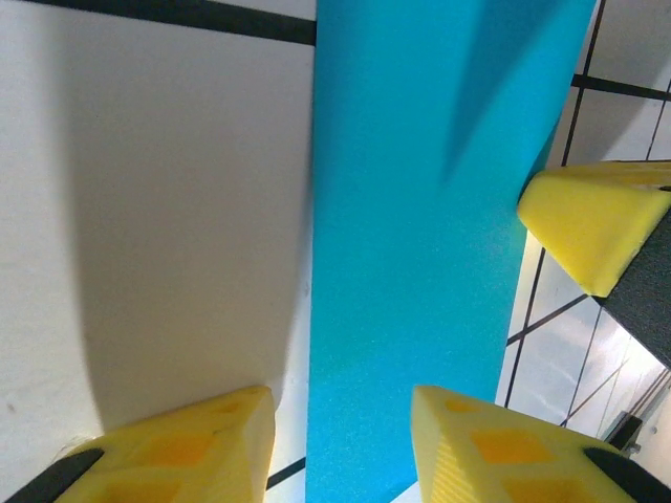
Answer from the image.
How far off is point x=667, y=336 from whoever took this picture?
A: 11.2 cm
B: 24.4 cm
A: 11.2 cm
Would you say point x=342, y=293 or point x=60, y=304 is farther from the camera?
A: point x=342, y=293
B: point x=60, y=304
A: point x=342, y=293
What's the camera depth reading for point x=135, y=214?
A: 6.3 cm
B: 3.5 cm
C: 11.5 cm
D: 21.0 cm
A: 6.3 cm
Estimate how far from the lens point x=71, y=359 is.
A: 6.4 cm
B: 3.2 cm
A: 6.4 cm
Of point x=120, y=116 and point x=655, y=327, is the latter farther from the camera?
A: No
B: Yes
B: Yes
